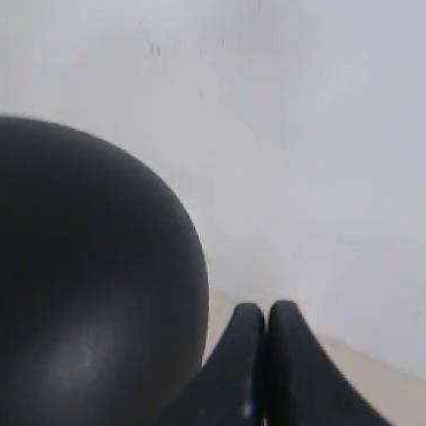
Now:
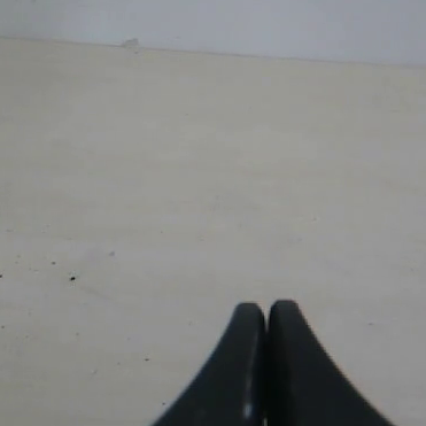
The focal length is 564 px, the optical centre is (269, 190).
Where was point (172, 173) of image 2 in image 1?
out of view
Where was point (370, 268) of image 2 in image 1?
out of view
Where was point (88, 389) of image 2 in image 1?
out of view
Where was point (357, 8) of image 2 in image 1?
out of view
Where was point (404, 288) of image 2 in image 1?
out of view
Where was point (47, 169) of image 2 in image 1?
out of view
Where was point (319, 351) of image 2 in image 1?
on the gripper
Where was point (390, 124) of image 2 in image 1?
out of view
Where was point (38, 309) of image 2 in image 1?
out of view
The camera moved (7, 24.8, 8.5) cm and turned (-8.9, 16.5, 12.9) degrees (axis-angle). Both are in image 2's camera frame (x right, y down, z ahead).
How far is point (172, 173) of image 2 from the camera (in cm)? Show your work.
In image 1: out of view, so can't triangulate
Estimated depth: about 46.8 cm
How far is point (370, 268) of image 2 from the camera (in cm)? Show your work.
In image 1: out of view, so can't triangulate
Estimated depth: about 38.1 cm
